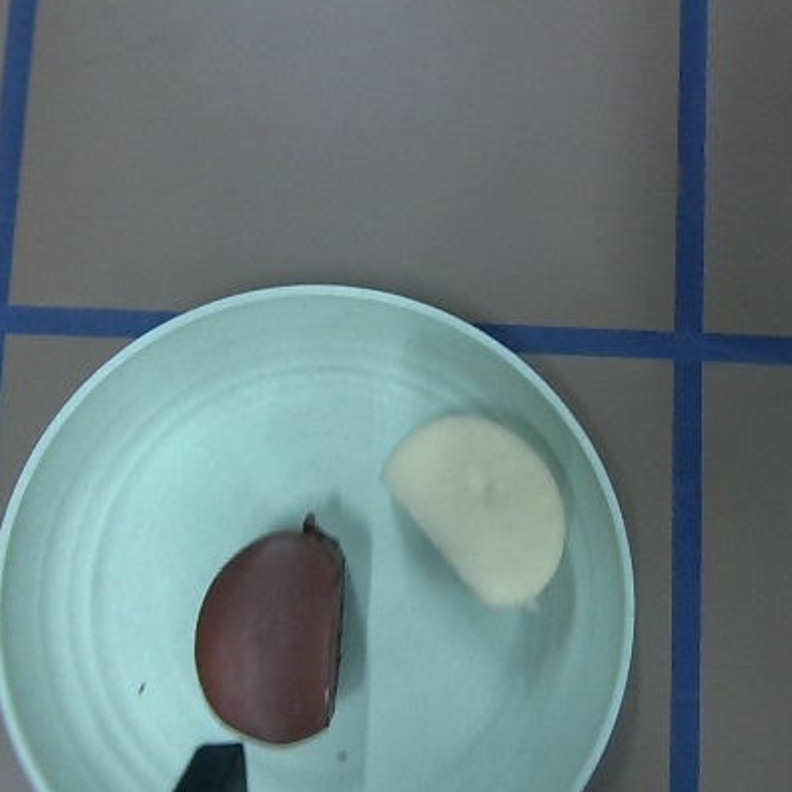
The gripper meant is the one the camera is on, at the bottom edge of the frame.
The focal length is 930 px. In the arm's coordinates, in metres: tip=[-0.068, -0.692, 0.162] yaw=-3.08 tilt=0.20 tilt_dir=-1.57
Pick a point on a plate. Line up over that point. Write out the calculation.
Plate: at (257, 414)
Going straight down, the gripper lands at: (486, 644)
Gap right in the picture ≈ -0.075 m
Gap up in the picture ≈ 0.078 m
Picture right, in the arm's axes = (cos(yaw), sin(yaw)) = (cos(-3.08), sin(-3.08)) = (-0.998, -0.062)
Picture up, in the arm's axes = (-sin(yaw), cos(yaw)) = (0.062, -0.998)
Move = gap right * picture right + gap up * picture up = -0.075 * (-0.998, -0.062) + 0.078 * (0.062, -0.998) = (0.080, -0.073) m
New position = tip + move = (-0.068, -0.692) + (0.080, -0.073) = (0.012, -0.765) m
Distance to move = sqrt(0.080^2 + (-0.073)^2) = 0.108 m
Lined up already (within 0.02 m)? 0.108 >= 0.02, so no
